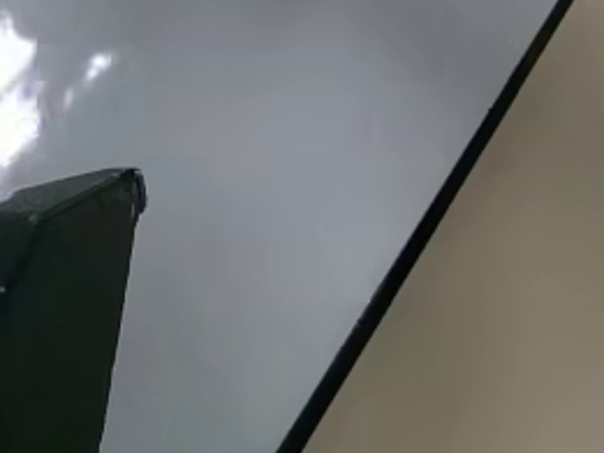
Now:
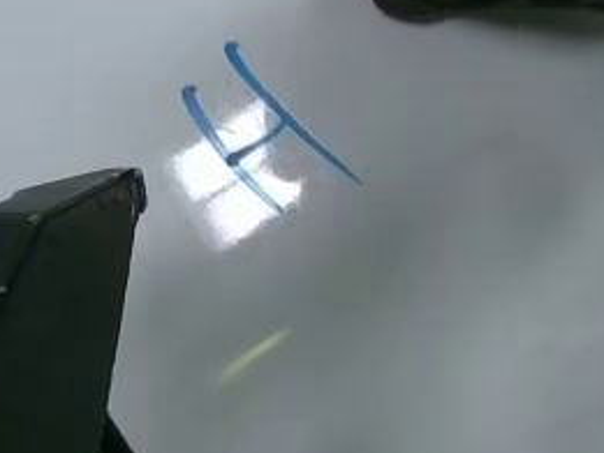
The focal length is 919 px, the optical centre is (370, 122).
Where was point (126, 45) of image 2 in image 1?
out of view
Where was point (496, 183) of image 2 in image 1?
hidden
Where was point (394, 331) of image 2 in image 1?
out of view
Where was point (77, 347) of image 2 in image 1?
on the gripper
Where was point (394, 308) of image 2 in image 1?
out of view
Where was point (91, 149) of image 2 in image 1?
out of view
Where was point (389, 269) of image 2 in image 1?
out of view
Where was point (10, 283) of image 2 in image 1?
on the gripper
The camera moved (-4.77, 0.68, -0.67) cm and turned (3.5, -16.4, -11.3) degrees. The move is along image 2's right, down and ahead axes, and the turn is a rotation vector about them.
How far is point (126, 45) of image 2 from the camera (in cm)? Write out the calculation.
Same point in image 1: out of view, so can't triangulate
Depth by eye ≈ 17.5 cm
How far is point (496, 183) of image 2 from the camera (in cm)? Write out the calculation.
Same point in image 1: hidden, so can't triangulate
Depth by eye ≈ 19.3 cm
